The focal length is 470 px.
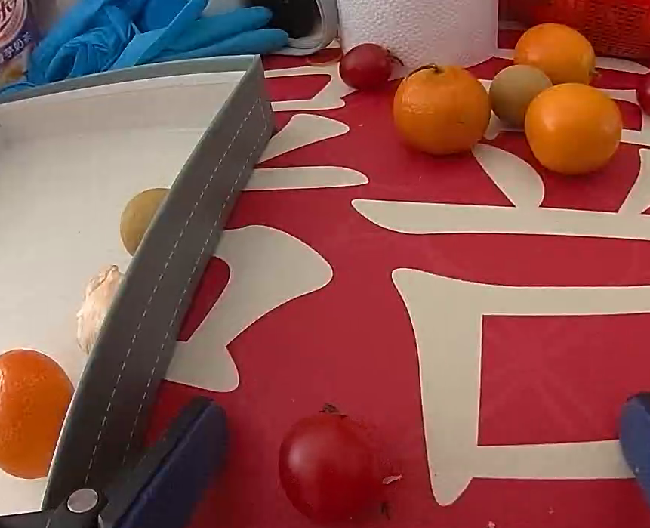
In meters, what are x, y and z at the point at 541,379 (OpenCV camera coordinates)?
(0.050, 0.028, 0.099)

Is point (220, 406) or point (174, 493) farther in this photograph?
point (220, 406)

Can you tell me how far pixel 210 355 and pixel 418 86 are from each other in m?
0.10

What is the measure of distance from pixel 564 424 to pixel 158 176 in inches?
6.14

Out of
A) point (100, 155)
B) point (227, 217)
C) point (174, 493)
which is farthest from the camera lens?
point (100, 155)

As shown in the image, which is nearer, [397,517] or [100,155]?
[397,517]

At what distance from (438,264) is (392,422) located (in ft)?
0.15

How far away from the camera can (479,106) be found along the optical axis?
0.436ft

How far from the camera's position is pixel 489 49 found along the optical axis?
0.18m

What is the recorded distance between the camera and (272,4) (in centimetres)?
20.6

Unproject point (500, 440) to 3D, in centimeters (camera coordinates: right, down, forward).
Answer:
(3.7, 3.9, 9.3)

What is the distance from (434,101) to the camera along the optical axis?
0.13 metres

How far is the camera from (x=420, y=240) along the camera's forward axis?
0.13 metres

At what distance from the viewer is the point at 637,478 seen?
2.93 inches

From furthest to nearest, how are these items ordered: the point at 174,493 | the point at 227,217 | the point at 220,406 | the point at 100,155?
the point at 100,155 > the point at 227,217 > the point at 220,406 > the point at 174,493

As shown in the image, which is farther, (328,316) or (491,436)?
(328,316)

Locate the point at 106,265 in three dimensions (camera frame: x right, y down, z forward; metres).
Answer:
(-0.074, 0.000, 0.145)

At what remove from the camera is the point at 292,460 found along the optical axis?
8.5 cm

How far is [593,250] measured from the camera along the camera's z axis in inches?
4.56

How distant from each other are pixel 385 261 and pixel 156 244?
6.1 centimetres

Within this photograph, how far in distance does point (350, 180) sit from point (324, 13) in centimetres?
8.9

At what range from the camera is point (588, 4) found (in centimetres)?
14.8

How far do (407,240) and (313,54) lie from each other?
125 millimetres
